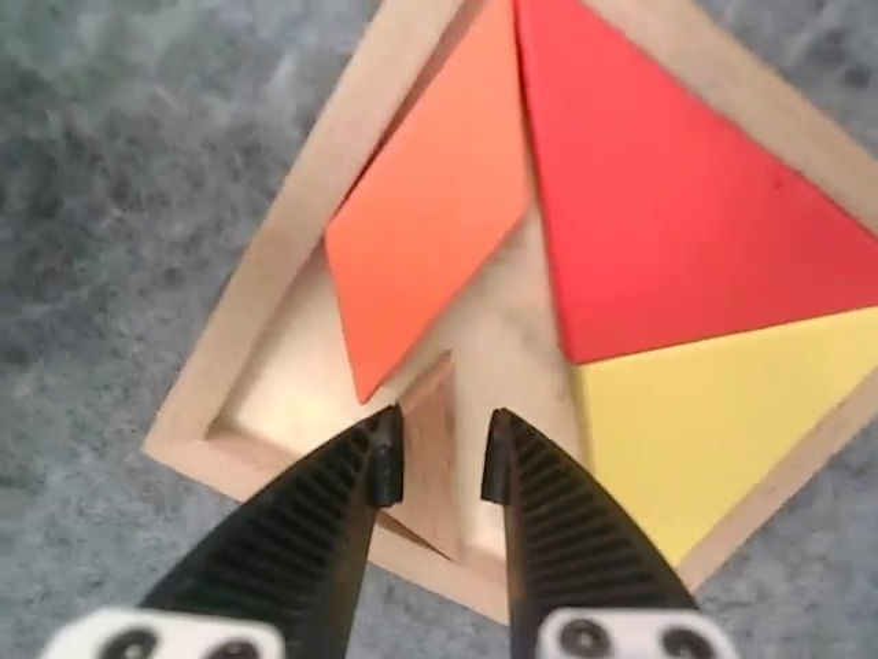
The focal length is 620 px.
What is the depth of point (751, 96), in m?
0.101
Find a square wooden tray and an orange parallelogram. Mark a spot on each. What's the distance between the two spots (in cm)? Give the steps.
Square wooden tray: at (261, 302), depth ≈ 11.4 cm
Orange parallelogram: at (431, 234), depth ≈ 10.8 cm
Gap across the image ≈ 3.4 cm
Depth gap = 11.4 − 10.8 = 0.6 cm
Distance = √(gap across the image² + depth gap²) = √(3.4² + 0.6²) = 3.5 cm
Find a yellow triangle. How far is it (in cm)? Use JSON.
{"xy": [701, 424], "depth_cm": 12.4}
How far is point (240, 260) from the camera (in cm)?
11.9
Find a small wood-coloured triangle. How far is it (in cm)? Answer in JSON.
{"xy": [428, 474], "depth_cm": 12.7}
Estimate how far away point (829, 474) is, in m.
0.139
